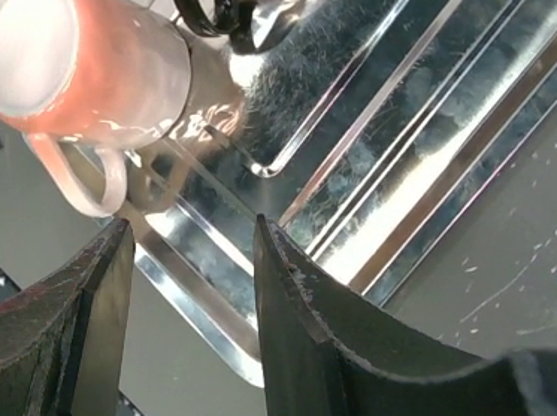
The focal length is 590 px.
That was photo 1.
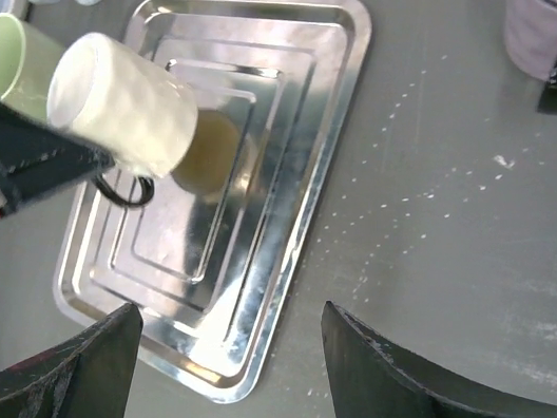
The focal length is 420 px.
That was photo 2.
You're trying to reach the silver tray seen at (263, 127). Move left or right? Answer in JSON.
{"result": "right"}
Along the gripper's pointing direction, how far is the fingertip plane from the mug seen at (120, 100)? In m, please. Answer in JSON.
{"result_m": 0.177}
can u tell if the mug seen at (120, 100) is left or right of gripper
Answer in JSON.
{"result": "left"}
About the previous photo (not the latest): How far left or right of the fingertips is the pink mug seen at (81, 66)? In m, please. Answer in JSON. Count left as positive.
{"left_m": 0.054}
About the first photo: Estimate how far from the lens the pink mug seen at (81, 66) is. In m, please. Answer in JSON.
{"result_m": 0.271}
